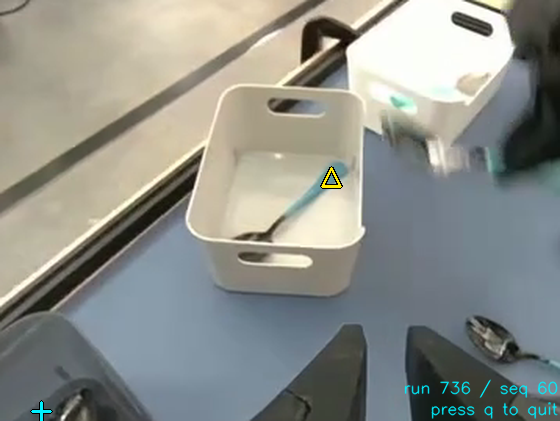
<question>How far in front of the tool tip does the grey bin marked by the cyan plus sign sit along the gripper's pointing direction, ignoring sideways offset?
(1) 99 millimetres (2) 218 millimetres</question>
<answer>2</answer>
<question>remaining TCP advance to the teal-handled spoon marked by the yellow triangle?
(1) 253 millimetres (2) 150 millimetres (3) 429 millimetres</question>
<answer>3</answer>
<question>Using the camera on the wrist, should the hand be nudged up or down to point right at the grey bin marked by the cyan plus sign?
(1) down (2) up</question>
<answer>1</answer>
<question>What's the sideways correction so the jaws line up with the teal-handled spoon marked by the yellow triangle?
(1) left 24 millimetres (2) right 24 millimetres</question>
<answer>1</answer>
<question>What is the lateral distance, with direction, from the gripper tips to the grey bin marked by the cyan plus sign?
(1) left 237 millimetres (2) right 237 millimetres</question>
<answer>1</answer>
